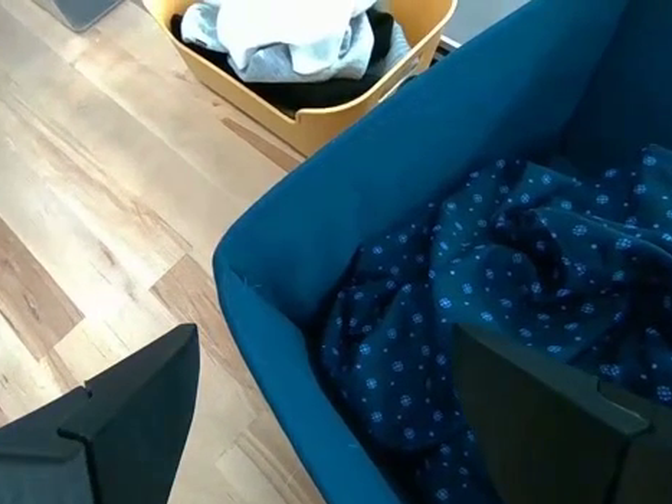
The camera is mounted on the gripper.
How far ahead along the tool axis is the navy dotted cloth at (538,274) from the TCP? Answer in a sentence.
Along where the gripper points, the separation between its tips and the navy dotted cloth at (538,274) is 9.8 cm.
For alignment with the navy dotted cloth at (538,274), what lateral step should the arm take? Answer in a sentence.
Compared with the fingertips, the navy dotted cloth at (538,274) sits off to the side by 10.2 cm right.
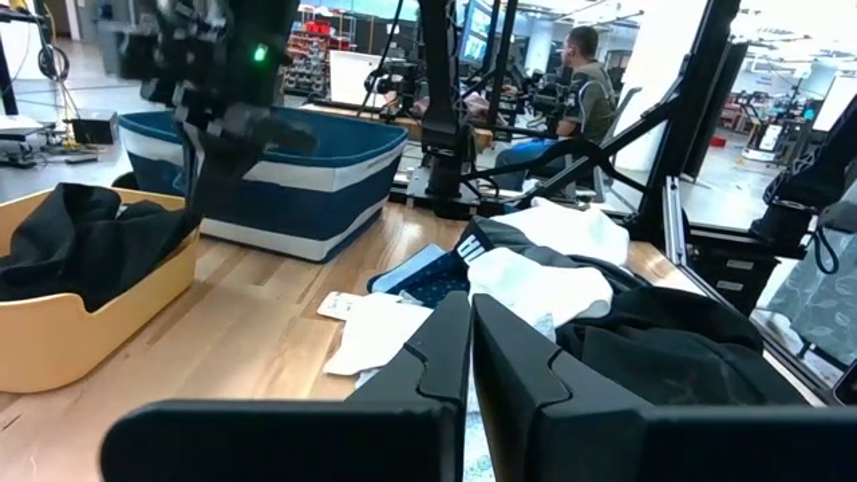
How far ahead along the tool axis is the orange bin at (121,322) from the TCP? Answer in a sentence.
Along where the gripper points, the separation between its tips and the orange bin at (121,322) is 19.9 cm.
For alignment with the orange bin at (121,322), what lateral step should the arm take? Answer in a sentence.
Compared with the fingertips, the orange bin at (121,322) sits off to the side by 25.5 cm left.
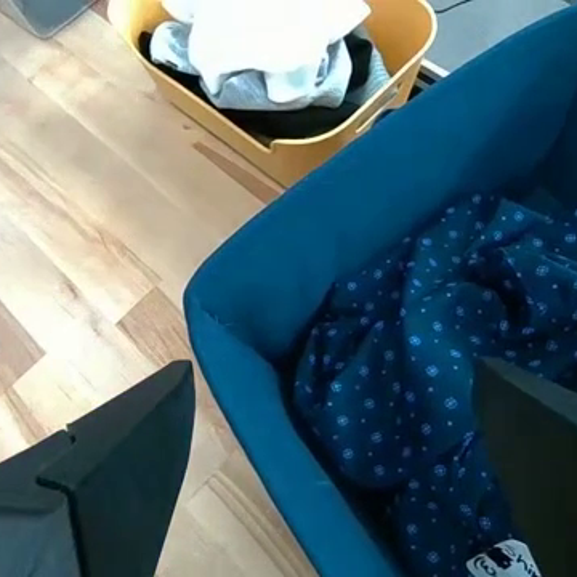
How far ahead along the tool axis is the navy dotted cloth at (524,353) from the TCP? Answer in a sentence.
Along where the gripper points, the separation between its tips and the navy dotted cloth at (524,353) is 11.4 cm.
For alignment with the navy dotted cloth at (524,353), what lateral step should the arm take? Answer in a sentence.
Compared with the fingertips, the navy dotted cloth at (524,353) sits off to the side by 9.3 cm right.
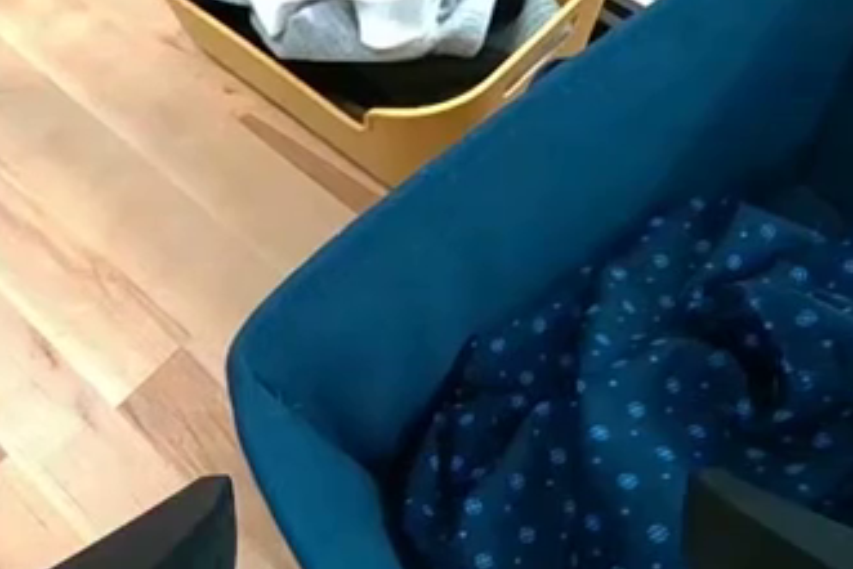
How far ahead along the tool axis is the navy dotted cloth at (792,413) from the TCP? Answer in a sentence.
Along where the gripper points, the separation between its tips and the navy dotted cloth at (792,413) is 10.8 cm.
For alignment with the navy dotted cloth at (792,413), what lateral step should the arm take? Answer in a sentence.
Compared with the fingertips, the navy dotted cloth at (792,413) sits off to the side by 9.5 cm right.
